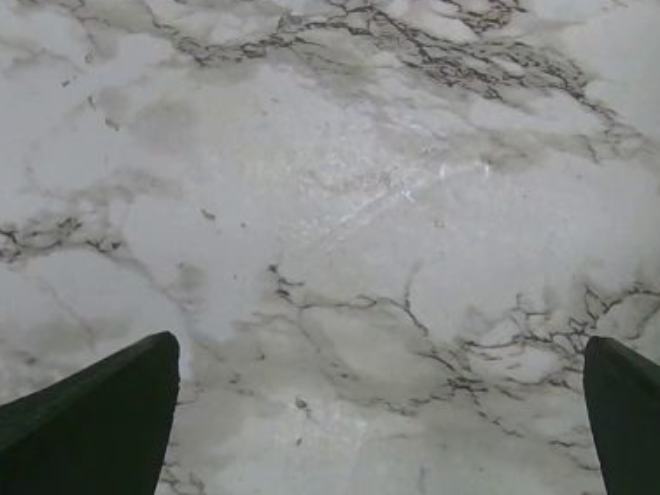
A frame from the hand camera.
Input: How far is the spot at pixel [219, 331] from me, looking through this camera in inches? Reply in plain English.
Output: The range from the camera to the spot at pixel [219, 331] is 10.8 in.
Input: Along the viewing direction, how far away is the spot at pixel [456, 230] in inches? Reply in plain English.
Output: The camera is separated from the spot at pixel [456, 230] by 9.9 in.
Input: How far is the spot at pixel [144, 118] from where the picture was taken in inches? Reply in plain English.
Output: In camera coordinates, the spot at pixel [144, 118] has a depth of 11.1 in.
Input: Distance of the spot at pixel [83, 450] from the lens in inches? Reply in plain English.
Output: The range from the camera to the spot at pixel [83, 450] is 4.3 in.
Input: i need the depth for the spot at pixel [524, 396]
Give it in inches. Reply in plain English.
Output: In this image, the depth of the spot at pixel [524, 396] is roughly 9.6 in.
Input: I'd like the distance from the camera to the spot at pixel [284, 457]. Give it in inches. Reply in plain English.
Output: The spot at pixel [284, 457] appears at a camera distance of 10.6 in.
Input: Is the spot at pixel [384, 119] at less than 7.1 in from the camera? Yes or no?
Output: No
